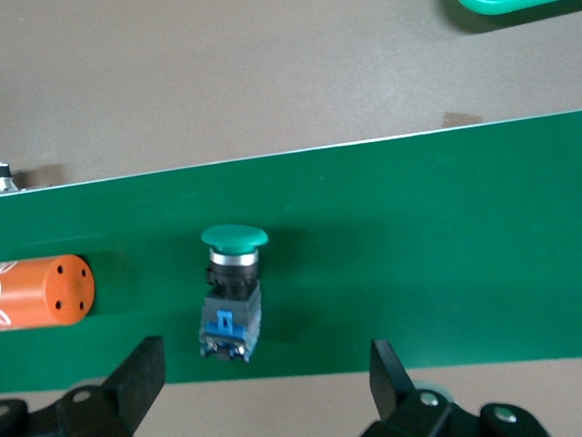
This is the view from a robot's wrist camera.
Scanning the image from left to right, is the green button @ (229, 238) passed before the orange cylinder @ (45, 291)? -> no
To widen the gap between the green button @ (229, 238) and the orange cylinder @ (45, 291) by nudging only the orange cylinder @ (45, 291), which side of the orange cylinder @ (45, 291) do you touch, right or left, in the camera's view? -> right
